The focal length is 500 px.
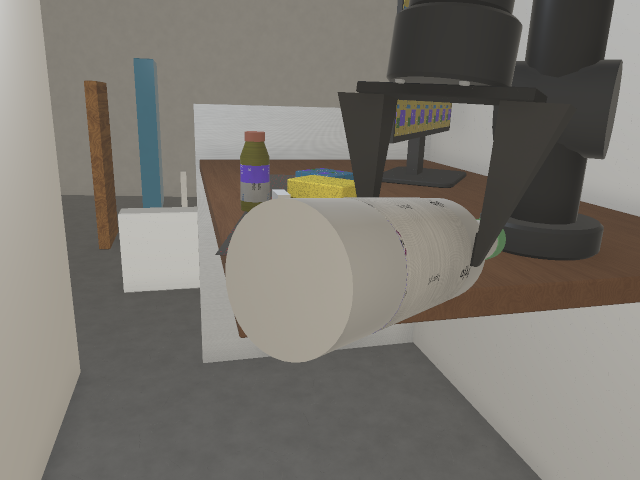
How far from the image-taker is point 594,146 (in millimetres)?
531

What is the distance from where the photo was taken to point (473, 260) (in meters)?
0.255

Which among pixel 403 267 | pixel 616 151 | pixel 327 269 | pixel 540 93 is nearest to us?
pixel 327 269

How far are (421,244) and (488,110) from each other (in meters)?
1.102

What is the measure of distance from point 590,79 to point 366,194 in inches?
14.43

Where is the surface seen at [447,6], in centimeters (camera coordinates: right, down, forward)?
(5.7, -10.5, 22.6)

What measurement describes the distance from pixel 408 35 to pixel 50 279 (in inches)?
45.24

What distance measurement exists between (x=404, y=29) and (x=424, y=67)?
0.024 meters

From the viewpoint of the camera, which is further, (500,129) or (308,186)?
(308,186)

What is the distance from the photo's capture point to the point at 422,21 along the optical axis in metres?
0.233

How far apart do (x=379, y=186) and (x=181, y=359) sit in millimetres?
1359

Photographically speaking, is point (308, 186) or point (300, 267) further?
point (308, 186)

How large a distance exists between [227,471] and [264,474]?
0.261ft

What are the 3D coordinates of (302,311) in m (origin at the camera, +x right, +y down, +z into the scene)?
(-0.006, 0.025, 0.178)

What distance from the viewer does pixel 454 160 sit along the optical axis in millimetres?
1365

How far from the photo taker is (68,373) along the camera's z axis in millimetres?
1287

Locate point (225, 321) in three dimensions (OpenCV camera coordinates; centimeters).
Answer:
(-27.8, 24.0, 147.6)

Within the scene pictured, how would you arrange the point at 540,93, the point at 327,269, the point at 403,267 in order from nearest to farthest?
the point at 327,269 → the point at 403,267 → the point at 540,93

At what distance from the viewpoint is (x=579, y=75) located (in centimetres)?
52.3

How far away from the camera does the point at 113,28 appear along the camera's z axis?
11.702ft

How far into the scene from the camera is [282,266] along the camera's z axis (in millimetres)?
182

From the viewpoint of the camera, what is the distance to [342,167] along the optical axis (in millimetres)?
1268

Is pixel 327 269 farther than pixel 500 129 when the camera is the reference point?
No
